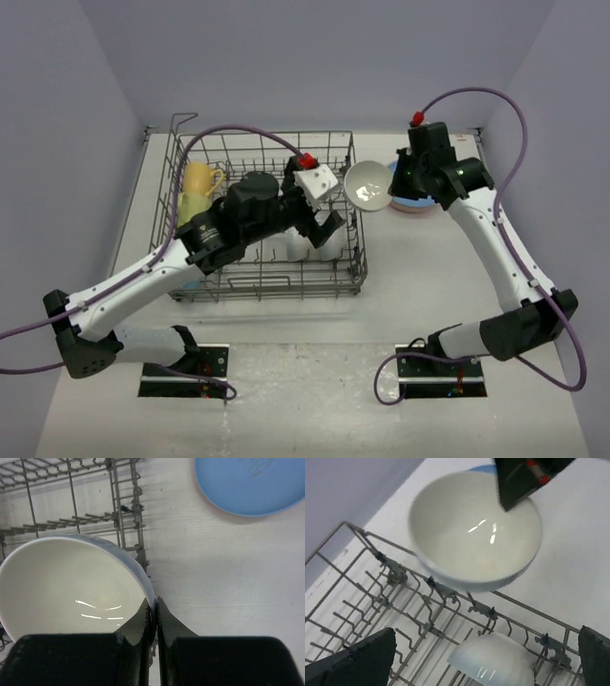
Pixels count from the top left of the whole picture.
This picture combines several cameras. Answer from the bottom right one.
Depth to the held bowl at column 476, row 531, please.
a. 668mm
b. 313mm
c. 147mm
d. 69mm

b

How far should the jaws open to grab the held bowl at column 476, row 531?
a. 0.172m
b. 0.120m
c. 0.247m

b

